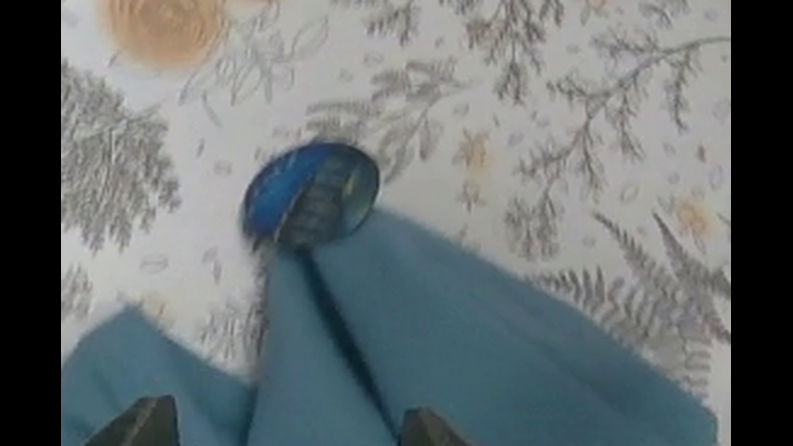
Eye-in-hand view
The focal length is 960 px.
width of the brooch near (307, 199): 4.3 centimeters
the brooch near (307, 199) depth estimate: 29.3 centimeters
